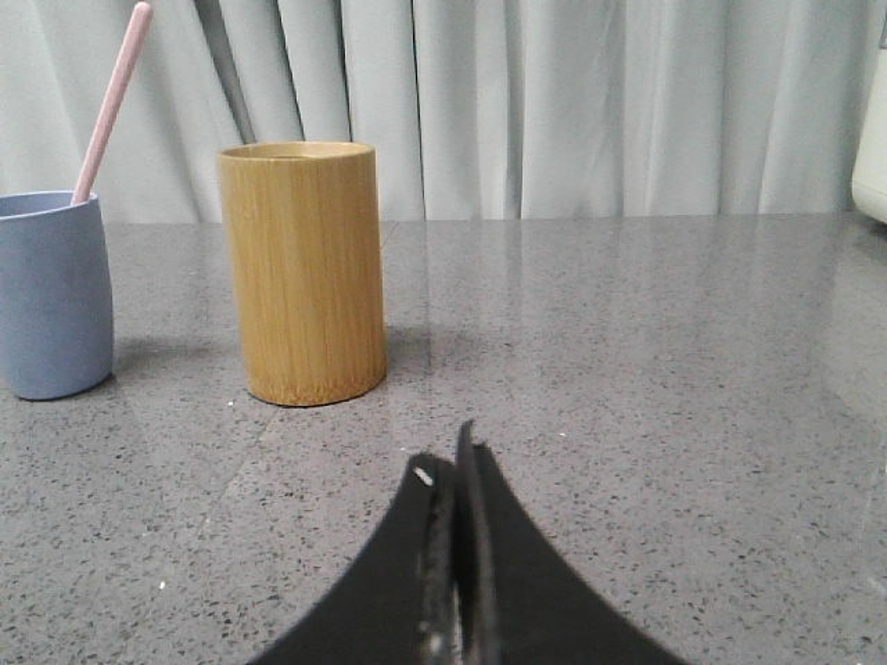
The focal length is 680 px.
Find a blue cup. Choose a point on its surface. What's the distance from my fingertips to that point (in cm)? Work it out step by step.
Where the fingertips would meet: pixel (456, 503), depth ≈ 11.7 cm
Blue cup: pixel (57, 311), depth ≈ 36.3 cm
Ahead = object depth - fingertip depth = 36.3 - 11.7 = 24.6 cm
Right of the fingertips ≈ -20.4 cm
Down from the fingertips ≈ -3.5 cm
Distance = √(ahead² + right² + down²) = √(24.6² + (-20.4)² + (-3.5)²) = 32.1 cm
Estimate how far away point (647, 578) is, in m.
0.24
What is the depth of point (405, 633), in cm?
6.5
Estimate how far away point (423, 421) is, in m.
0.34
